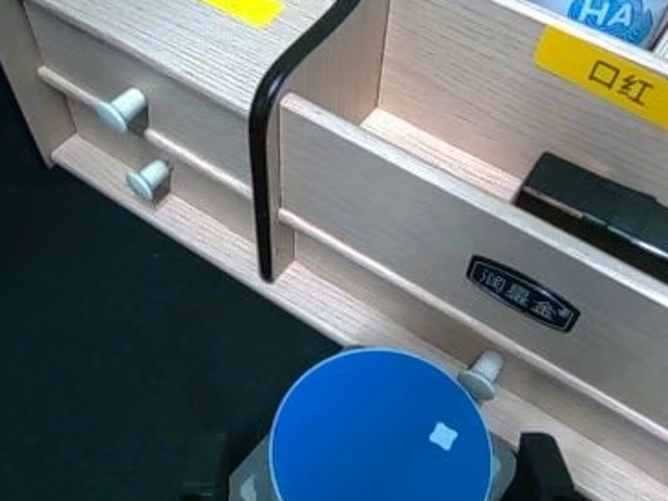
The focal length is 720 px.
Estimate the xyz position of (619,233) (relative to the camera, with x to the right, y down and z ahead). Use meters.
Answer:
(0.080, -0.005, 0.202)

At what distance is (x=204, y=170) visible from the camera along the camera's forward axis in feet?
0.788

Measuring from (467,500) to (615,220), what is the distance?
9.1 centimetres

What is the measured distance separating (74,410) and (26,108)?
11.3cm

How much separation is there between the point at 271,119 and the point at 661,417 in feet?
0.423

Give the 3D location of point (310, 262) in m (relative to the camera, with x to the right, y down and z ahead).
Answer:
(-0.008, 0.004, 0.255)

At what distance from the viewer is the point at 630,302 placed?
0.165 metres

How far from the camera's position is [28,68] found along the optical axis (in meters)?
0.256

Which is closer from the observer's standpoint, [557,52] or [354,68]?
[557,52]

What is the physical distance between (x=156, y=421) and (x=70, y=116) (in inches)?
5.08

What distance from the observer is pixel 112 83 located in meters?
0.237

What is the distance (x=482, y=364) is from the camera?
0.220 meters

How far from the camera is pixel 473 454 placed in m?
0.170

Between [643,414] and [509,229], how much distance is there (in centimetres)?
6.5

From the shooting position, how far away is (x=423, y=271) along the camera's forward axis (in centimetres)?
20.5

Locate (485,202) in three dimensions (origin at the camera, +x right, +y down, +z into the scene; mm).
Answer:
(37, -12, 173)

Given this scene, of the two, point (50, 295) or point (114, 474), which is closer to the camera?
point (114, 474)

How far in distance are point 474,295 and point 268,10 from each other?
110 mm

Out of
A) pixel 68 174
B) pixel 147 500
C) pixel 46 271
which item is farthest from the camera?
pixel 68 174

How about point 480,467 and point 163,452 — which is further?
point 163,452

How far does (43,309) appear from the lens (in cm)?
25.2

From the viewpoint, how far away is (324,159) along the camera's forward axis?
0.197 meters

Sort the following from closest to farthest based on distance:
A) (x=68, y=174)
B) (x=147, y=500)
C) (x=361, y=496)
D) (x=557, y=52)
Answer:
(x=361, y=496) < (x=557, y=52) < (x=147, y=500) < (x=68, y=174)
